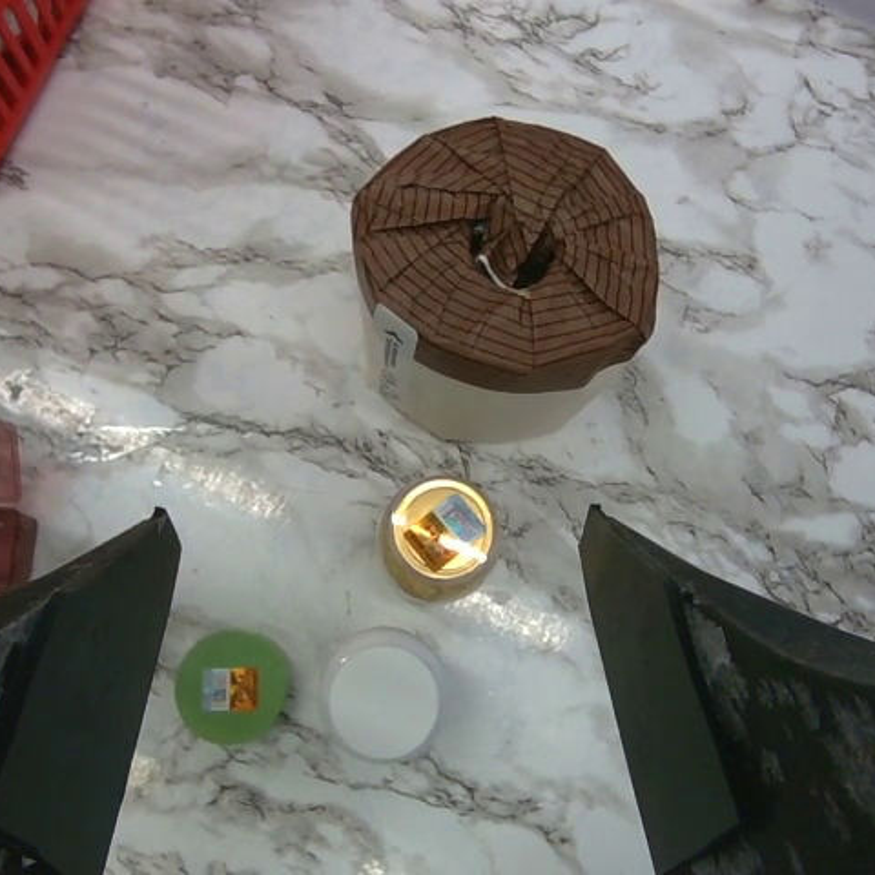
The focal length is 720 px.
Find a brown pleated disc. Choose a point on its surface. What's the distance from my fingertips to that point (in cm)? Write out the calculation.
Where the fingertips would meet: at (376, 536), depth ≈ 14.9 cm
Brown pleated disc: at (504, 236), depth ≈ 27.1 cm
Ahead = object depth - fingertip depth = 27.1 - 14.9 = 12.2 cm
Right of the fingertips ≈ 4.3 cm
Down from the fingertips ≈ -9.7 cm
Distance = sqrt(ahead^2 + right^2 + down^2) = sqrt(12.2^2 + 4.3^2 + (-9.7)^2) = 16.2 cm
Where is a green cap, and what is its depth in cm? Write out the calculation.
Position in the image: (232, 679)
Opposite edges: (217, 743), (245, 632)
Size in pixels = sqrt((245 - 217)^2 + (743 - 632)^2) = 114 px
Actual size ≈ 4.9 cm
Depth = focal length * actual size / size in pixels = 720 * 4.9 / 114 = 30.9 cm
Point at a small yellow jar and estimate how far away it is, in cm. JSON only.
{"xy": [440, 533], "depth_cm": 25.8}
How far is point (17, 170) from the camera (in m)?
0.394
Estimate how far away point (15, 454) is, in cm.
32.4
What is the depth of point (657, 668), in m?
0.106
